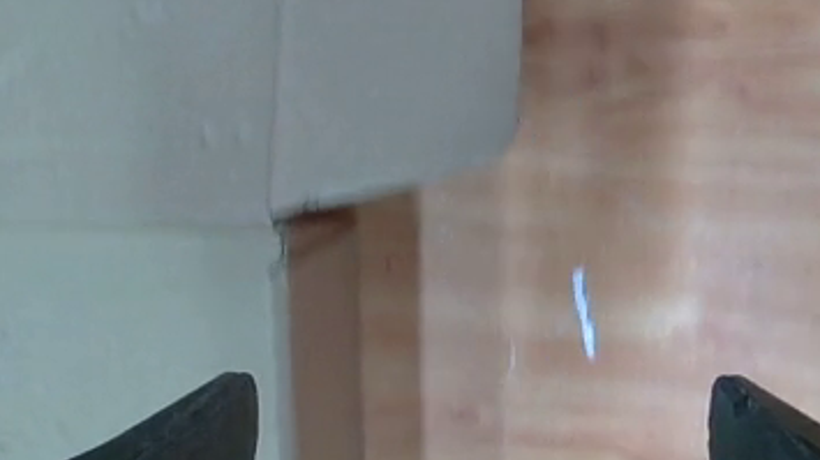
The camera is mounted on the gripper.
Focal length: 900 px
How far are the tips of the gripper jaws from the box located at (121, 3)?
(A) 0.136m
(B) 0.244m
A
